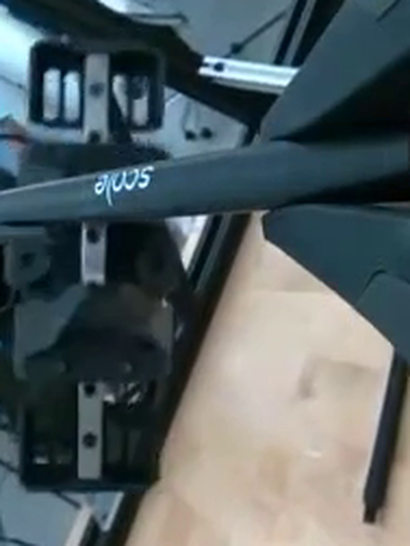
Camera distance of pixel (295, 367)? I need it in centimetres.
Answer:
50
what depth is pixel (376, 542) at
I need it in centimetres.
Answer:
36
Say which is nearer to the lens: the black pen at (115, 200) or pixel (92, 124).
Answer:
black pen at (115, 200)
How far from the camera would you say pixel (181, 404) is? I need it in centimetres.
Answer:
66
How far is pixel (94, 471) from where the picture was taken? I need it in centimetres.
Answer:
28
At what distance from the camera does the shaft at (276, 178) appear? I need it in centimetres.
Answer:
10
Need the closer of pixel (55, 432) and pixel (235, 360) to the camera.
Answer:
pixel (55, 432)
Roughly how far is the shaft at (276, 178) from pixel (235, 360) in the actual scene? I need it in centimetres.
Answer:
50
